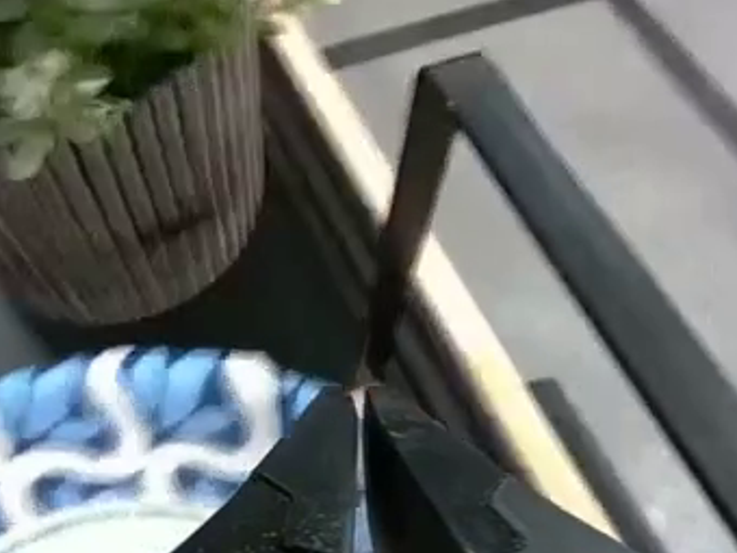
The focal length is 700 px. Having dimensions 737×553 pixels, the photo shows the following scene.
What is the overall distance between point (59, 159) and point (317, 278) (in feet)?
0.399

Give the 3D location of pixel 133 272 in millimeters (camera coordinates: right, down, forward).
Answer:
(-83, -1, 243)

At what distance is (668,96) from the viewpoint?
1.426 meters

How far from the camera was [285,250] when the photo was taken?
11.37 inches

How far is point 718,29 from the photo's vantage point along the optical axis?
5.019ft

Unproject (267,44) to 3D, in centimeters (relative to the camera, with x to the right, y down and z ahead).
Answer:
(-4.8, -10.7, 33.0)

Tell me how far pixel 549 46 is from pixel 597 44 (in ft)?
0.320

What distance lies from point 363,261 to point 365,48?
123.4cm

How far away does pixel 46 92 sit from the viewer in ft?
0.481

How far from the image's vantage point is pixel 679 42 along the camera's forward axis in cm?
150.0

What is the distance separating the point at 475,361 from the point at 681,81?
4.519 feet

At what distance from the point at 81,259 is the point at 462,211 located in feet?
3.365

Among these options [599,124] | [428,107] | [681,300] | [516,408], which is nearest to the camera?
[428,107]

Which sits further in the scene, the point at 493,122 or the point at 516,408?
the point at 516,408

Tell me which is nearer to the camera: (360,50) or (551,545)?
(551,545)

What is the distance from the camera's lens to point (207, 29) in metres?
0.168

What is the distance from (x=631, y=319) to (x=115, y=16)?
0.404 ft

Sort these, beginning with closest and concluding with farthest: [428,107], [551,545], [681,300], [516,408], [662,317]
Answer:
[551,545] < [662,317] < [428,107] < [516,408] < [681,300]

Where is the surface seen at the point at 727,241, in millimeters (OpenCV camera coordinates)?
(609, -57, 1269)

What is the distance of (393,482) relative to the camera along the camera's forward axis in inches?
3.29

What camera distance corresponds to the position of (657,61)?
1471 millimetres

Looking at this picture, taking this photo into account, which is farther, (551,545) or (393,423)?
(393,423)

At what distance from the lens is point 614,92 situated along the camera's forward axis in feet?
4.655
